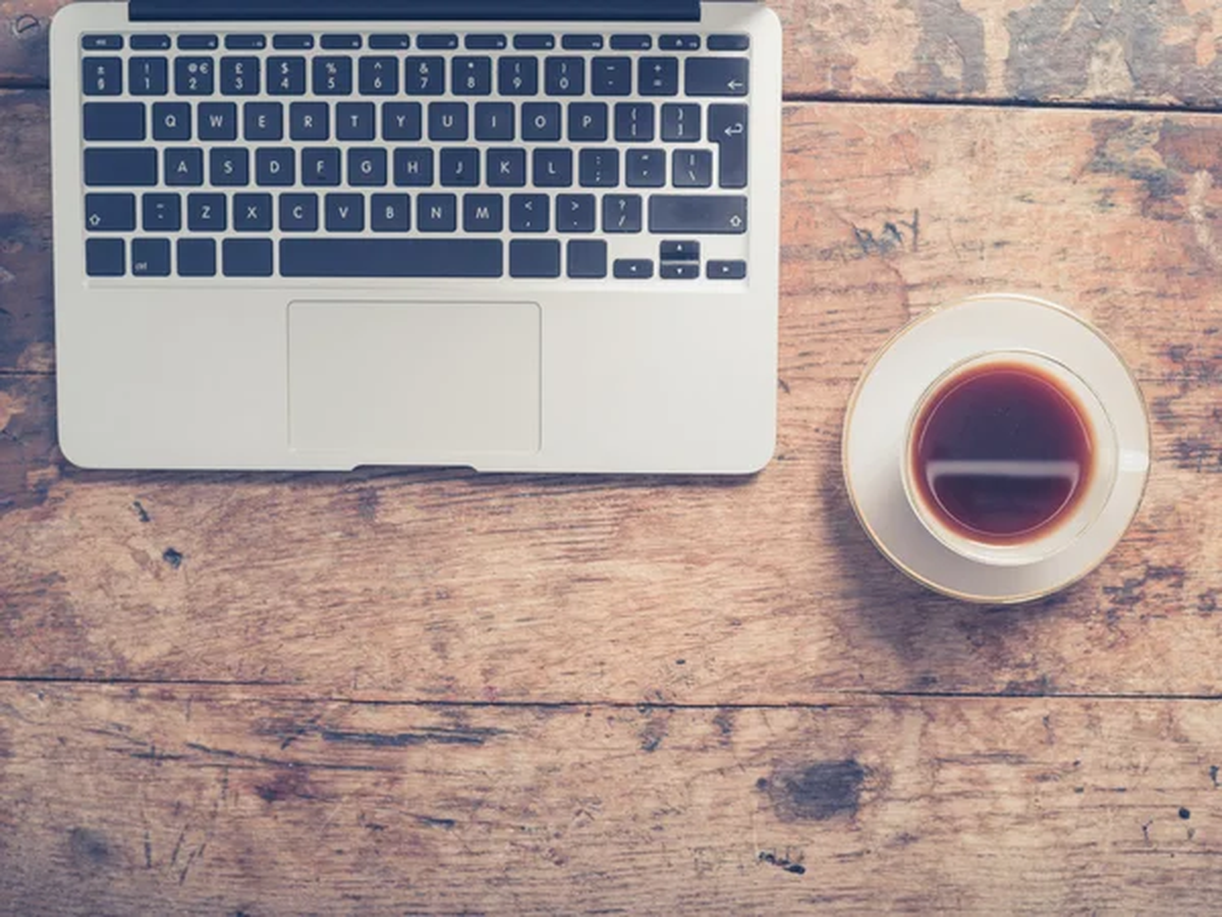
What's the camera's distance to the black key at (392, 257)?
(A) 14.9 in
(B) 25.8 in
B
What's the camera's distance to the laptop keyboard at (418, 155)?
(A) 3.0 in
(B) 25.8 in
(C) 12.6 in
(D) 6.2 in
B
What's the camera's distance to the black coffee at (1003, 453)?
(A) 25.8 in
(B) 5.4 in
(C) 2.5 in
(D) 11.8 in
A
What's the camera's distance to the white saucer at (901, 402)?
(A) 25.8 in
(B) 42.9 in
A
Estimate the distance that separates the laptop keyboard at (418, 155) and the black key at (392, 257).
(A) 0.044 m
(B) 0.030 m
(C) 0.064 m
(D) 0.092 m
A
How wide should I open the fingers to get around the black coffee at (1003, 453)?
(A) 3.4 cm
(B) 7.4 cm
B
